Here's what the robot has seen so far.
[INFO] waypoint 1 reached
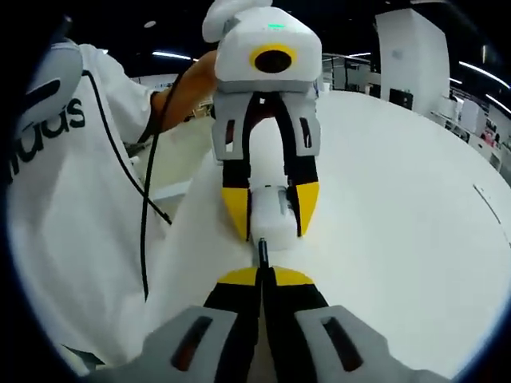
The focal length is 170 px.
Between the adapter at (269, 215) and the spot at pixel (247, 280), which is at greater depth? adapter at (269, 215)
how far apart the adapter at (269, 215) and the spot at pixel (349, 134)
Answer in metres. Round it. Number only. 0.34
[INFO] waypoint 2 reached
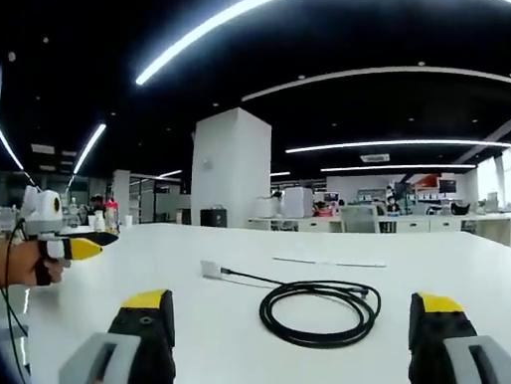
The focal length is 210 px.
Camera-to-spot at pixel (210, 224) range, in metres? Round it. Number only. 3.13
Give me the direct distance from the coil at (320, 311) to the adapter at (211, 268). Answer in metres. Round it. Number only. 0.23
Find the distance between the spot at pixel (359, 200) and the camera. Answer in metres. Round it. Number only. 5.24
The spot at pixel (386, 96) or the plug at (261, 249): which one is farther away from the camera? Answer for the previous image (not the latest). spot at pixel (386, 96)
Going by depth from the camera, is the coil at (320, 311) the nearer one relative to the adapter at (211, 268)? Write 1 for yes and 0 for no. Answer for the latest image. 1
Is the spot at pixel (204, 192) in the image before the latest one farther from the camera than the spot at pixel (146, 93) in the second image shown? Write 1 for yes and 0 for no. 0
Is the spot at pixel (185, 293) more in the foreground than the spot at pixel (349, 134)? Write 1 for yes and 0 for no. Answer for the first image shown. 1
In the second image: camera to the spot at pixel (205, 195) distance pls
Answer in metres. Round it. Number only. 3.63
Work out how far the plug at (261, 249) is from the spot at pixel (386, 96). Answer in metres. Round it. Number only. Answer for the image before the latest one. 3.66
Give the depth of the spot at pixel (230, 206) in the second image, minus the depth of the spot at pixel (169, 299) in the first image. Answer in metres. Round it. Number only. 3.18
